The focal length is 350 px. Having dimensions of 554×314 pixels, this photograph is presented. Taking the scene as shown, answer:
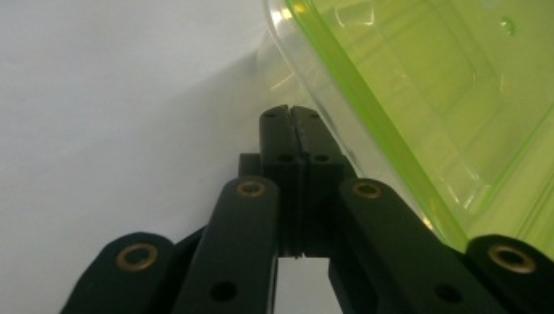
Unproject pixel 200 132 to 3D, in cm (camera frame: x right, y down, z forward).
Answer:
(-2.5, -0.8, 11.3)

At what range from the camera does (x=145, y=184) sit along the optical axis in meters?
0.10

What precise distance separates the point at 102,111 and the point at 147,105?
0.01m

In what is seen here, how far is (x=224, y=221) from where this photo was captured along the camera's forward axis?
0.07 metres

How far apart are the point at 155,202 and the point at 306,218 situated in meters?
0.05

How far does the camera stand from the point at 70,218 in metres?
0.09

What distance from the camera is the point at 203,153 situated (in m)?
0.11

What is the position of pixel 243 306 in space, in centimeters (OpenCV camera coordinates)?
(-0.5, 2.0, 4.8)

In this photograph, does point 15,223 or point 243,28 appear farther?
point 243,28

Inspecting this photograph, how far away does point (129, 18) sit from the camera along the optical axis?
0.359 ft

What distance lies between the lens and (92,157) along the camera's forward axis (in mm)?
98

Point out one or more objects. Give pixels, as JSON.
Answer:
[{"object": "green lid", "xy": [446, 73]}]

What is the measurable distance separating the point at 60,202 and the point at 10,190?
12mm

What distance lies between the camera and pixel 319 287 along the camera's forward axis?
121 mm

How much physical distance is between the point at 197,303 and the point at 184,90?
0.262 feet

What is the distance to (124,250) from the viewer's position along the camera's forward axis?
0.06 m

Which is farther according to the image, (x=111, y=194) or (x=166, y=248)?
(x=111, y=194)

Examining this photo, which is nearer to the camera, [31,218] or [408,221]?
[408,221]
